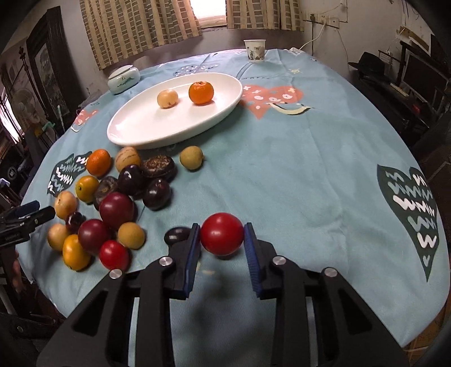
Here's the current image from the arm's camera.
Which lies at the greater depth: the teal tablecloth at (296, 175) or the small dark fruit at (177, 235)? Reply in plain English. That's the teal tablecloth.
Which lies at the greater depth: the paper cup or the white oval plate? Reply in plain English. That's the paper cup.
Which lies at the greater depth: the red round fruit at (221, 238) or the pale fruit at (167, 98)? Reply in plain English. That's the pale fruit.
How far apart are the paper cup at (254, 50) and the red round fruit at (221, 238) in real space, point to point, in centimetres? Reply in plain English. It comes to 57.3cm.
